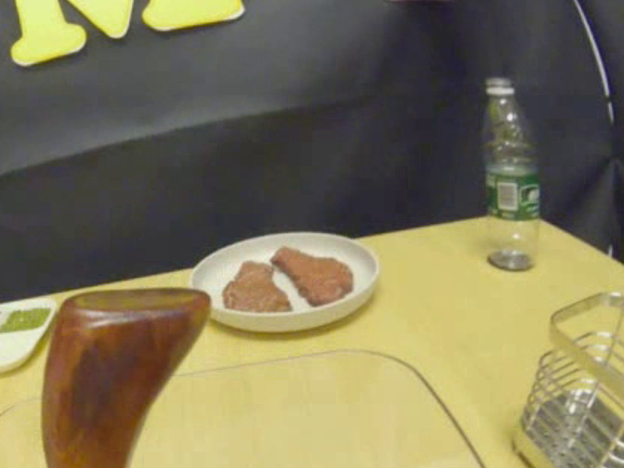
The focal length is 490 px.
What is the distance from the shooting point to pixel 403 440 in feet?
0.987

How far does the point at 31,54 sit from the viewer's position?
1.885ft

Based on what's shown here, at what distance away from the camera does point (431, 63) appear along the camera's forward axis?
0.771 meters

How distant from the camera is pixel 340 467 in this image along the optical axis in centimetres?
27.7

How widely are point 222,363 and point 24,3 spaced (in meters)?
0.641

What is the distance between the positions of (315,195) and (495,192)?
1.028 ft

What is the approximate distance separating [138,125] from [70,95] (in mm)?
113

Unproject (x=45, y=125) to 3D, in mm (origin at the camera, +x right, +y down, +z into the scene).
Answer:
(-366, -193, 601)

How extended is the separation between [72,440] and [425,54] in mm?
833

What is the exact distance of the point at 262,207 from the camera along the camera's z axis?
734 millimetres

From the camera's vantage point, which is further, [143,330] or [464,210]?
[464,210]

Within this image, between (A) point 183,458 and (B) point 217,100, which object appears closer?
(A) point 183,458

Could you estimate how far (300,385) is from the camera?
14.39 inches

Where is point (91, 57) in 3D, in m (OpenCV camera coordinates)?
(-0.288, -0.307, 0.607)

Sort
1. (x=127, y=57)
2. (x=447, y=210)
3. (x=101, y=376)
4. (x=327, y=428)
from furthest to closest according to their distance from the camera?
(x=447, y=210)
(x=127, y=57)
(x=327, y=428)
(x=101, y=376)

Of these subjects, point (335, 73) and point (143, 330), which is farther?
point (335, 73)

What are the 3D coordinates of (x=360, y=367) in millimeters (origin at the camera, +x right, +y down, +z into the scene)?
(46, 120, 386)

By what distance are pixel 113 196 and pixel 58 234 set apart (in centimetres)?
10.7

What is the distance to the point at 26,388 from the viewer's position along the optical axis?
1.169ft

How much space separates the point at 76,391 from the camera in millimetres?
79

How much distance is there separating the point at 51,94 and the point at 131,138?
0.142 meters

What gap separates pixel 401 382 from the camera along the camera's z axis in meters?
0.363

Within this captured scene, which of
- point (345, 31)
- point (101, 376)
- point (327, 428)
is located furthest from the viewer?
point (345, 31)
